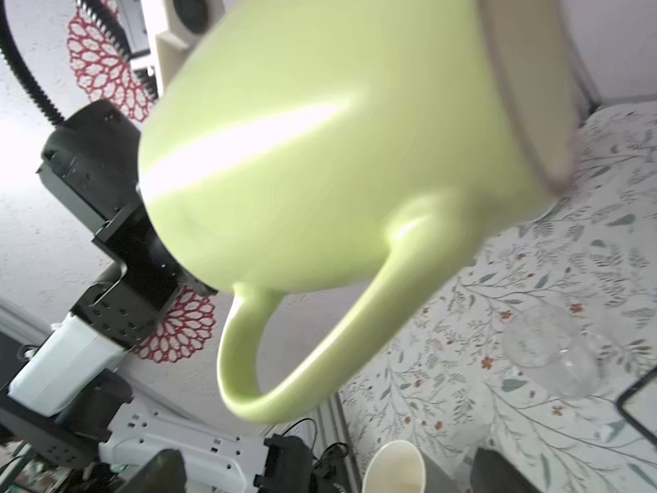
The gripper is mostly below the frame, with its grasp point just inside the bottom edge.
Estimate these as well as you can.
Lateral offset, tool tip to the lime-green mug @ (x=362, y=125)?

Right: 0.5 cm.

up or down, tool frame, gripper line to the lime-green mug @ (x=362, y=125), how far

Up: 8.3 cm.

